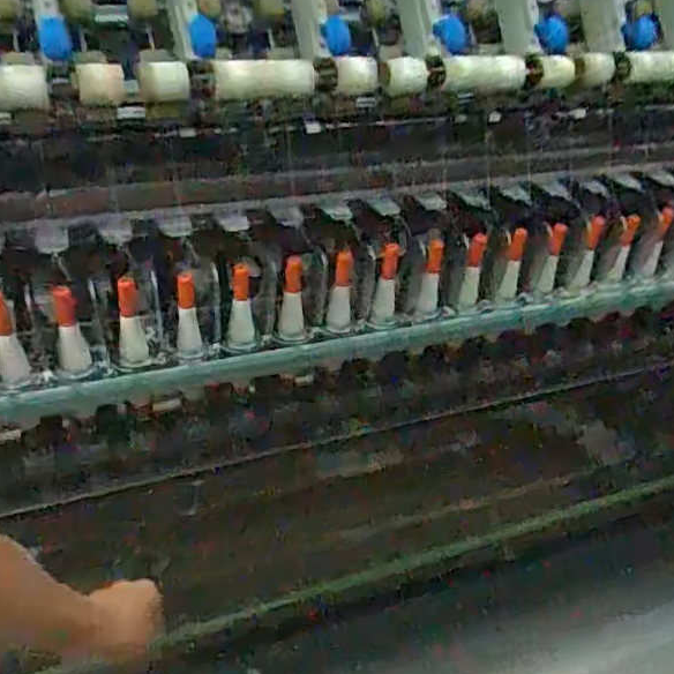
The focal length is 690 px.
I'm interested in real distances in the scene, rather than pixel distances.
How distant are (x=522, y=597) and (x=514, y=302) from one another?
2.325ft

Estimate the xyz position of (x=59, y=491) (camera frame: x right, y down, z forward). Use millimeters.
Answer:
(-362, 201, 884)

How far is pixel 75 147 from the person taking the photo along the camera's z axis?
69.9cm

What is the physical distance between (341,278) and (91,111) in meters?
0.375

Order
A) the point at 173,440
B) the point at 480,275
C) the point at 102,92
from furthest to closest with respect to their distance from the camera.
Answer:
the point at 480,275 > the point at 173,440 > the point at 102,92

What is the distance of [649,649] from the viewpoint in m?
1.413

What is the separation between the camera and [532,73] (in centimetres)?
91.0

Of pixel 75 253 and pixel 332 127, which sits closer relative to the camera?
pixel 75 253

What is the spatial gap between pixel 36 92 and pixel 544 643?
131.5 centimetres

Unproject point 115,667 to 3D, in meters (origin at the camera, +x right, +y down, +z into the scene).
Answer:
(-0.373, 0.559, 1.131)

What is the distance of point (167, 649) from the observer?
1111 millimetres

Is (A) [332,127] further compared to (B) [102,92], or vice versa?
(A) [332,127]

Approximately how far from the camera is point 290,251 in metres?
0.880

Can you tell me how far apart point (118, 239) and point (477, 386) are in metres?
0.637

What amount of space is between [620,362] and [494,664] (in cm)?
63.0

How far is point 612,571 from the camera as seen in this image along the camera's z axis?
1.524 metres

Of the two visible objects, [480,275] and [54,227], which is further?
[480,275]

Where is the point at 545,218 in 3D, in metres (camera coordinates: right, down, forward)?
(0.320, -0.181, 1.063)

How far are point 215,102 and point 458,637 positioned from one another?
108.3 cm

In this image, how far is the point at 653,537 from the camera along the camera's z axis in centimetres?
160.8

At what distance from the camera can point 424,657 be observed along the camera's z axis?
1.284 meters

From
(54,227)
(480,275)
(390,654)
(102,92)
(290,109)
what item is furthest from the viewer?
(390,654)

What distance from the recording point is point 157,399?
0.873 meters
